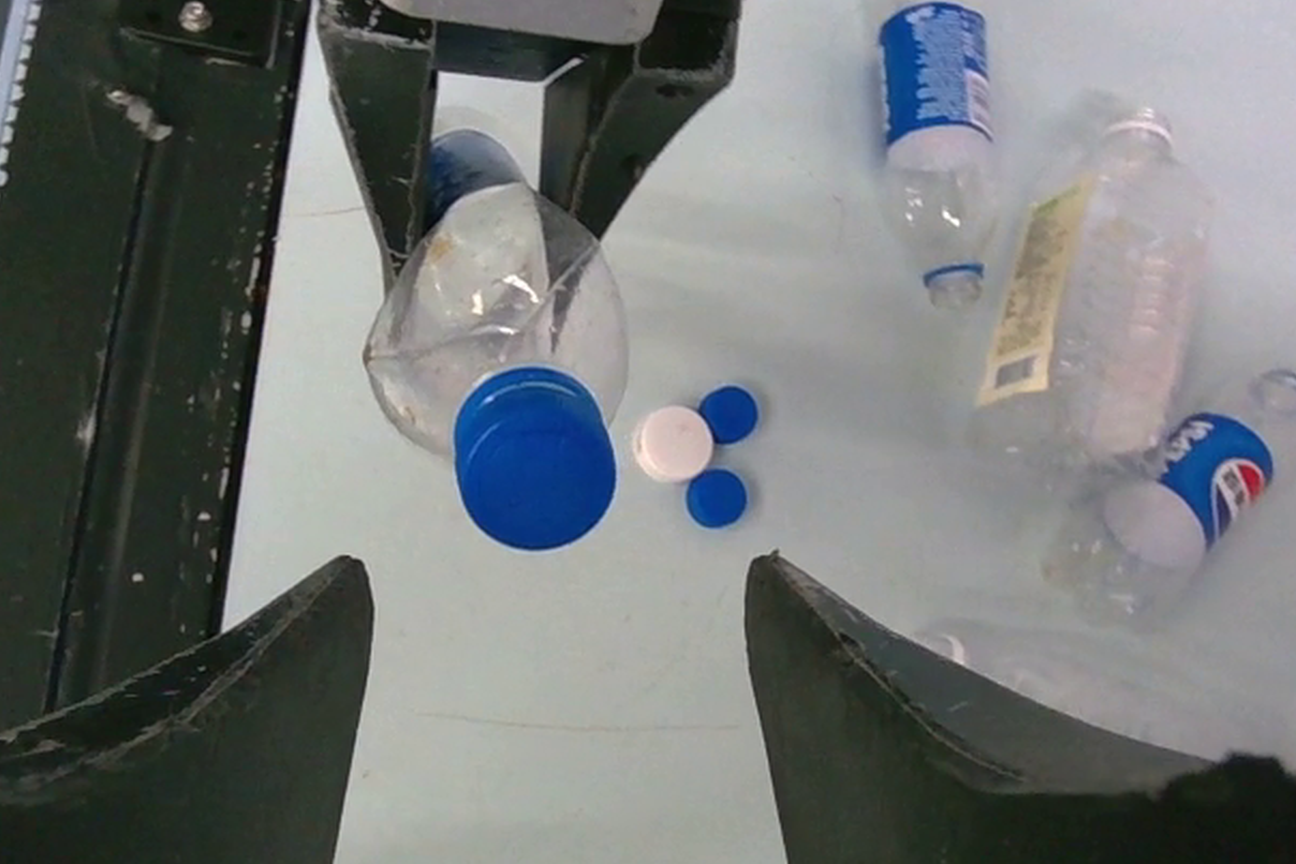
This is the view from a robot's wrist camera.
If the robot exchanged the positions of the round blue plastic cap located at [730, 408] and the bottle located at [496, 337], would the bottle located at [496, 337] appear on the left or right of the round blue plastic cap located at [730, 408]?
Right.

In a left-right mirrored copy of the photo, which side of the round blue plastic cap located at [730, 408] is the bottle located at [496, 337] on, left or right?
Right.

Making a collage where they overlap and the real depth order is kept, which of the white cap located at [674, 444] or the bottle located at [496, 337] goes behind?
The white cap.

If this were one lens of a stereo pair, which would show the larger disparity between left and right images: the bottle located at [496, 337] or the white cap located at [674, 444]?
The bottle.

